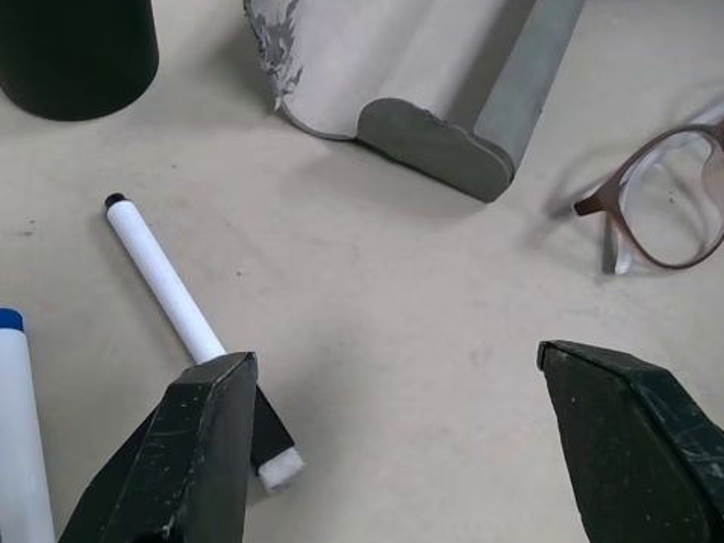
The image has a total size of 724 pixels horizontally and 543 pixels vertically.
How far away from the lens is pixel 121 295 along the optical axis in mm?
171

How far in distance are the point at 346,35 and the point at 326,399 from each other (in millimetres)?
138

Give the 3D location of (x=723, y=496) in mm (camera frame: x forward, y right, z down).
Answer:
(62, 38, 24)

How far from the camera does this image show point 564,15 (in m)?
0.222

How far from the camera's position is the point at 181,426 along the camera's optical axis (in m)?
0.071

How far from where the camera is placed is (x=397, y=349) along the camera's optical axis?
0.172m

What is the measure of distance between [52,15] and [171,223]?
0.223 feet

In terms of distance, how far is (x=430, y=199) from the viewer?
7.95 inches

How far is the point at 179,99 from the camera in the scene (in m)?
0.209

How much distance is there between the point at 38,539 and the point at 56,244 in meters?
0.086

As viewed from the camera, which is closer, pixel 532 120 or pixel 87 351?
pixel 87 351

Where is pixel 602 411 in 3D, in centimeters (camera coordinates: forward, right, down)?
(8.5, 3.4, 2.0)

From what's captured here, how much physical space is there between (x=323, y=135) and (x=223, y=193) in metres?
0.041

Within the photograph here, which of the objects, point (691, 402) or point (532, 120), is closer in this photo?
point (691, 402)

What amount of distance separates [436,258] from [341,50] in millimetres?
89

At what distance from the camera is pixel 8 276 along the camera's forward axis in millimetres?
168

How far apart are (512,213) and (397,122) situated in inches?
1.96

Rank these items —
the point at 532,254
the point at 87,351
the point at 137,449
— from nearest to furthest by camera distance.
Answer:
1. the point at 137,449
2. the point at 87,351
3. the point at 532,254

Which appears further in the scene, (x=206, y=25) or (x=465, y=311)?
(x=206, y=25)

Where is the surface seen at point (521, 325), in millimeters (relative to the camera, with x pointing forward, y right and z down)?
(182, 48, 16)

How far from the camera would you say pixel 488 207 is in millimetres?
203

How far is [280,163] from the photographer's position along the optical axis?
0.200 meters

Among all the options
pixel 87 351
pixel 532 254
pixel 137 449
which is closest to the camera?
pixel 137 449
